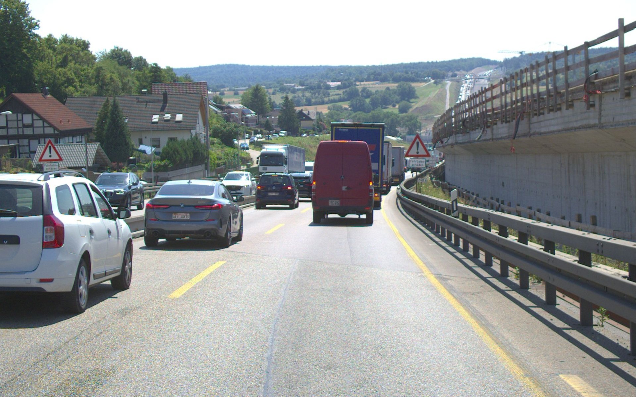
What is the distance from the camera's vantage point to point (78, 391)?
7.92 metres

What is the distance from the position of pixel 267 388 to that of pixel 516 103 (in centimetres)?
3511

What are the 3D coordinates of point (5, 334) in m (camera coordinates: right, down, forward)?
(-2.92, 1.31, 10.68)

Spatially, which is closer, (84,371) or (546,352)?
(84,371)

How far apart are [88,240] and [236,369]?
12.5 ft

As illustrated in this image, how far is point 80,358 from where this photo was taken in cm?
941

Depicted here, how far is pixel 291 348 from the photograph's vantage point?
9.96 metres

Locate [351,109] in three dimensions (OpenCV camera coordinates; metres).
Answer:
(1.73, -4.05, 54.31)

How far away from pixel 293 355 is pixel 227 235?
13.4 metres

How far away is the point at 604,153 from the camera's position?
108 feet

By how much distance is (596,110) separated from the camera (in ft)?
95.8

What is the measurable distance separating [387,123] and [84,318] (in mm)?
43015

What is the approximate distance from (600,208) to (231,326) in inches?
953

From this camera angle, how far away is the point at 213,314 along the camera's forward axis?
490 inches

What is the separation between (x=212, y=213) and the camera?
22873 millimetres

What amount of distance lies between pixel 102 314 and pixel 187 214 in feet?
34.1

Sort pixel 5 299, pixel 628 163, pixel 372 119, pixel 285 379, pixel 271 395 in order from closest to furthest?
pixel 271 395
pixel 285 379
pixel 5 299
pixel 628 163
pixel 372 119

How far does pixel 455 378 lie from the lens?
869 cm

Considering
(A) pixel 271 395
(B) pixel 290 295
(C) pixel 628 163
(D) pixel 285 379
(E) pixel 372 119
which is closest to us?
(A) pixel 271 395

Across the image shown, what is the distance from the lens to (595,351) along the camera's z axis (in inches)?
398

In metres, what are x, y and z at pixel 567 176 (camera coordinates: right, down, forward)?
(8.53, -0.60, 38.47)

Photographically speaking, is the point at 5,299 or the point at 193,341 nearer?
the point at 193,341

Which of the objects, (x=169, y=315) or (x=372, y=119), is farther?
(x=372, y=119)
